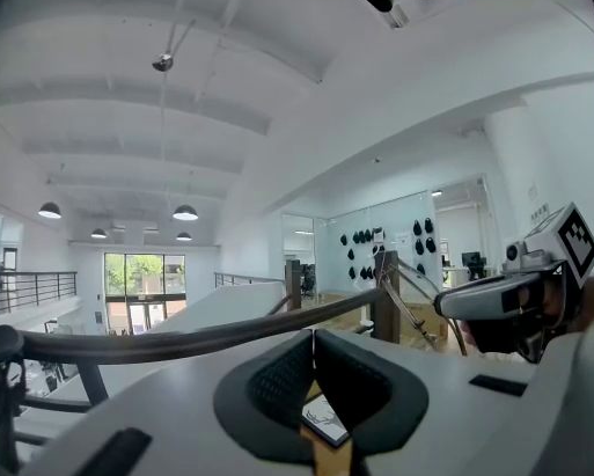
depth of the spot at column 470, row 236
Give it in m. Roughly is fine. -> The camera is 4.06 m from the spot at column 470, row 236.
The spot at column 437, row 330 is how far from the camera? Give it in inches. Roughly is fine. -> Its depth is about 73 in.
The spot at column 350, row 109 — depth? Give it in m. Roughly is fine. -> The spot at column 350, row 109 sits about 1.47 m away.
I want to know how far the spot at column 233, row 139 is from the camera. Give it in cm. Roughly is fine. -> It's about 323 cm away.
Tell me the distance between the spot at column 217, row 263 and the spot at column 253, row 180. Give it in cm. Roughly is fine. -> Roughly 433 cm.
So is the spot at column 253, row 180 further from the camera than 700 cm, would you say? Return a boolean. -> false
